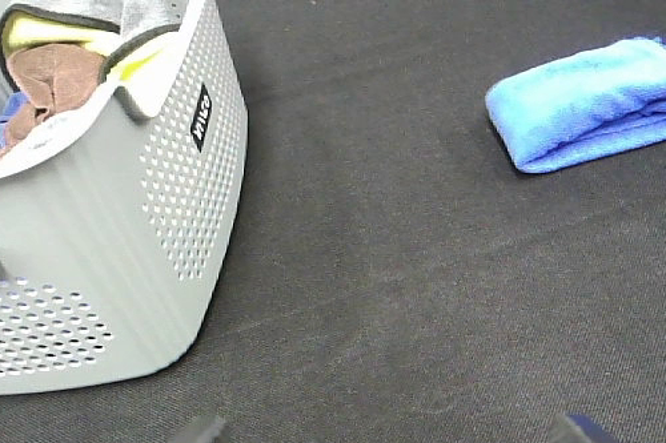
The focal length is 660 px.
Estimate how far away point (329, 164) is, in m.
0.59
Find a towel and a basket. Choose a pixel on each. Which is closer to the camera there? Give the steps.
Towel: at (604, 103), depth ≈ 51.2 cm
Basket: at (135, 253), depth ≈ 38.7 cm
Comparison: 38.7 < 51.2
Closer: basket
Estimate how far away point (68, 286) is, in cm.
37.5
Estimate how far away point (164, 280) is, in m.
0.42
